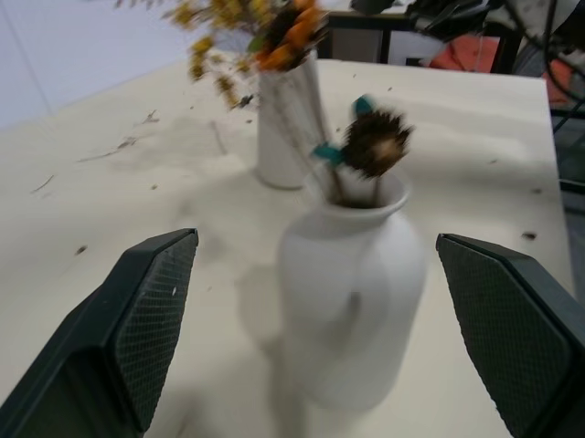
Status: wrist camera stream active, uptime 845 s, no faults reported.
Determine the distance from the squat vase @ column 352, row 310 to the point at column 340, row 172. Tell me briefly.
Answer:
Best guess: 2.3 inches.
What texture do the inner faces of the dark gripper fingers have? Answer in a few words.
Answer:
a fine, grid-like texture
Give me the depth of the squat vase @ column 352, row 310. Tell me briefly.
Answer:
Somewhere near 6.1 inches.
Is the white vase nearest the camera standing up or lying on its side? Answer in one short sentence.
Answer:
It is standing upright on the table.
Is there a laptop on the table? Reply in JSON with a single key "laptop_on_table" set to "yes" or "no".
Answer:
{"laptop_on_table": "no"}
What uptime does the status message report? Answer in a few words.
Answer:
845 s
